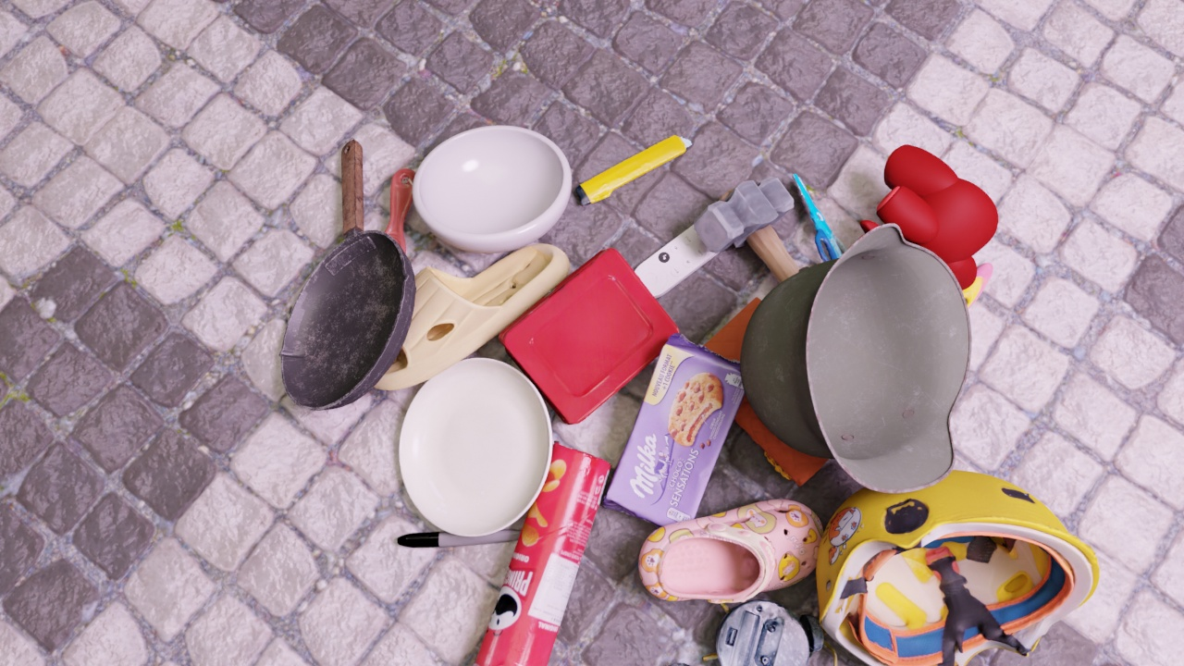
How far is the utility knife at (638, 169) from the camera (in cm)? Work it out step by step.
Edges: (578, 200), (688, 139)
Physical size parallel to the image plane ≈ 15.0 cm
Apparent size = √((688 − 578)² + (200 − 139)²) = 126 px
Focal length ≈ 850 px
Distance from the camera = focal length × physical size / apparent size = 850 × 15.0 / 126 = 101.2 cm
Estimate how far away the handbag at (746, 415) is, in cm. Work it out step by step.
Edges: (732, 316), (801, 486)
Physical size parallel to the image plane ≈ 19.5 cm
Apparent size = √((801 − 732)² + (486 − 316)²) = 183 px
Distance from the camera = focal length × physical size / apparent size = 850 × 19.5 / 183 = 90.6 cm
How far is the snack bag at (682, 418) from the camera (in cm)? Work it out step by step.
Edges: (710, 350), (645, 520)
Physical size parallel to the image plane ≈ 18.6 cm
Apparent size = √((710 − 645)² + (520 − 350)²) = 182 px
Distance from the camera = focal length × physical size / apparent size = 850 × 18.6 / 182 = 86.9 cm
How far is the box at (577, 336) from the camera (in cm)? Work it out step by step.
Edges: (533, 382), (647, 287)
Physical size parallel to the image plane ≈ 15.6 cm
Apparent size = √((647 − 533)² + (382 − 287)²) = 148 px
Distance from the camera = focal length × physical size / apparent size = 850 × 15.6 / 148 = 89.6 cm
